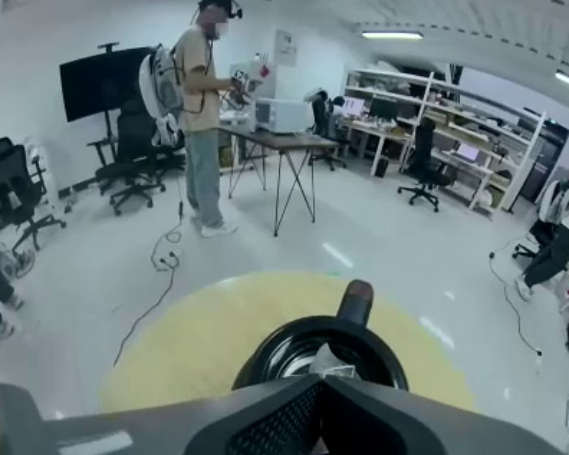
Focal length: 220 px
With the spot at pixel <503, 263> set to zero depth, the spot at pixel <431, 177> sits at eighty-six centimetres.
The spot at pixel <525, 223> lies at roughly two hundred seventy-nine centimetres from the camera.
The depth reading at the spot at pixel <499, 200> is two hundred fifty-seven centimetres.
